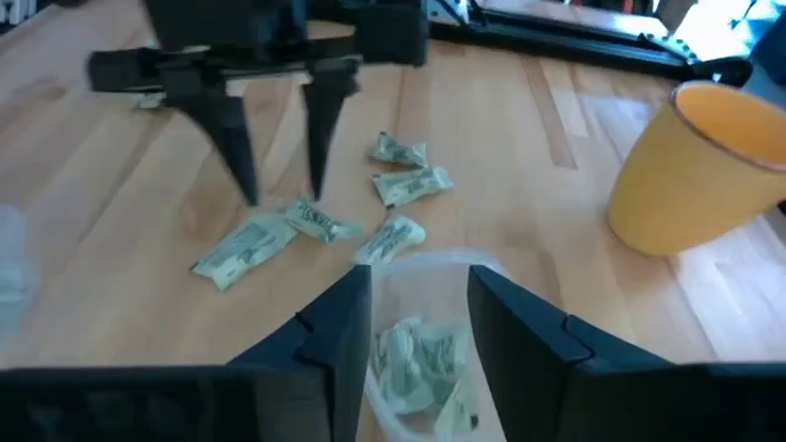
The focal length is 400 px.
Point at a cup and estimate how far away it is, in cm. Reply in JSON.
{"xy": [703, 173], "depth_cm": 23.1}
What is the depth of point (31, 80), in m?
0.33
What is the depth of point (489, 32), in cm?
46.8
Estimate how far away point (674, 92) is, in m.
0.25
